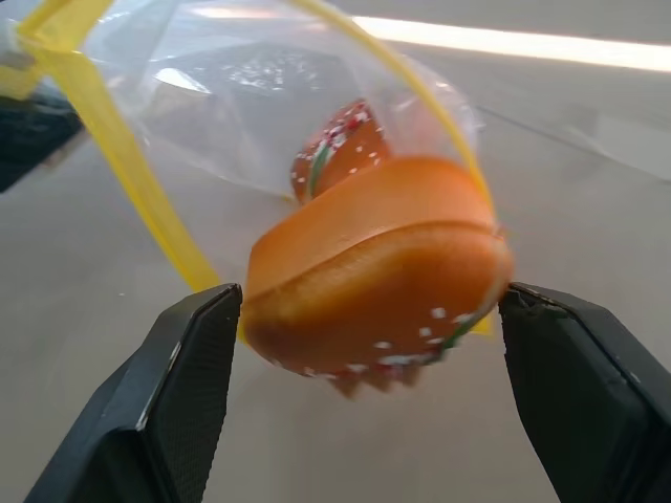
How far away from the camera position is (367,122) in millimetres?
165

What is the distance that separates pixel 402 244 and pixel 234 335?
4.1 cm

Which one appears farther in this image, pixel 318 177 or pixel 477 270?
pixel 318 177

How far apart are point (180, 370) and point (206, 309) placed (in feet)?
0.052

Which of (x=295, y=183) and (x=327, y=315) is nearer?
(x=327, y=315)

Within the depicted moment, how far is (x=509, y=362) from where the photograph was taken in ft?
0.278

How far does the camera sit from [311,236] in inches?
3.43

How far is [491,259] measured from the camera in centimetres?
7.8

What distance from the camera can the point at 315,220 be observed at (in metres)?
0.089

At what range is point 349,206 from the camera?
0.083 meters

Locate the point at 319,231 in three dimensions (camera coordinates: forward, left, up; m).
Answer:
(0.086, 0.002, 0.005)

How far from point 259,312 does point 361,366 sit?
0.084 ft

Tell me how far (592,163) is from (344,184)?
15.8 centimetres

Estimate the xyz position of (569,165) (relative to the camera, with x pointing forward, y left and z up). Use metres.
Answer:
(0.192, -0.113, 0.041)

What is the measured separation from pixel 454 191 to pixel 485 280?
0.018 meters

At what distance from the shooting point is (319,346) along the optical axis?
8.7 centimetres

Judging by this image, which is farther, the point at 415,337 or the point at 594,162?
the point at 594,162

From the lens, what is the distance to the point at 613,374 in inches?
2.43

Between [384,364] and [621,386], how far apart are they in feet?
0.139

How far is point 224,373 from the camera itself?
0.083m

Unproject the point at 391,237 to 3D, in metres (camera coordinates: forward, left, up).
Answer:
(0.074, -0.011, 0.003)
